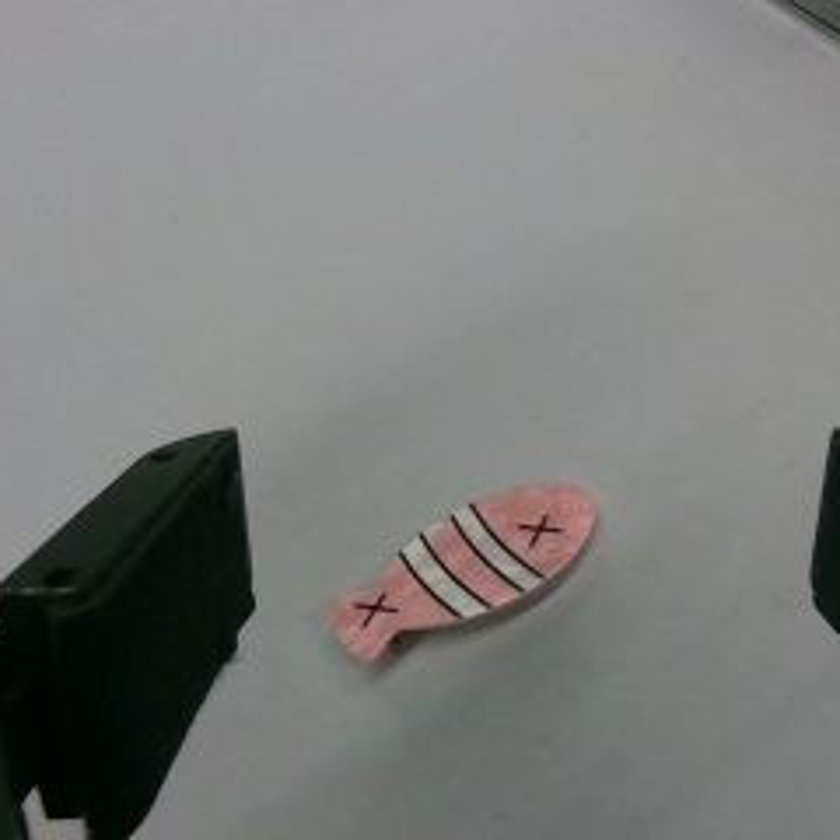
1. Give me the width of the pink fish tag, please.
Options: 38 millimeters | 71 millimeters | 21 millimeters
21 millimeters
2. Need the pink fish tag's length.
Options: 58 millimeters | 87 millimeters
58 millimeters
